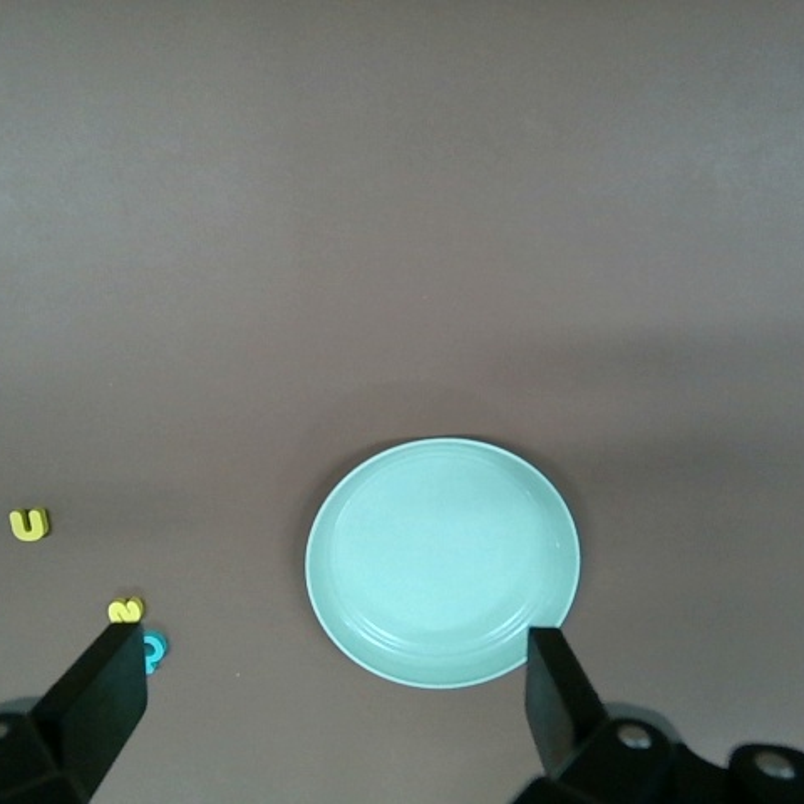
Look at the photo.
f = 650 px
is the blue plate thinner than 30 centimetres across
(yes/no)

yes

